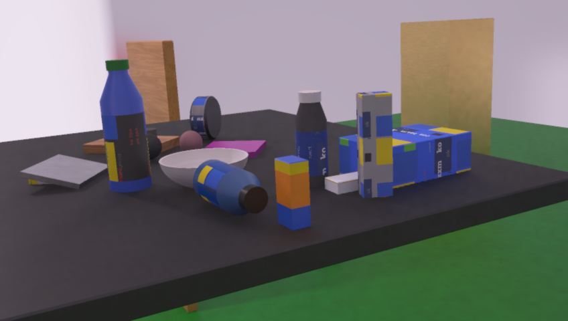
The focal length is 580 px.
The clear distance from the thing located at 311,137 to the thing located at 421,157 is 3 cm.
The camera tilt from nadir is 77°.
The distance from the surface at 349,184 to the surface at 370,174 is 4 cm.
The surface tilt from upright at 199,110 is 30°.
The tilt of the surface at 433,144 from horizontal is 90°.
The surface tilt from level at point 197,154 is 71°.
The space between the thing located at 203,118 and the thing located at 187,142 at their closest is 6 cm.
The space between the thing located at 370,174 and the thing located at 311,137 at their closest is 6 cm.
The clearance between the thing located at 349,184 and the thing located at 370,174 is 1 cm.
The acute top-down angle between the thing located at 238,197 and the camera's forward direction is 31°.
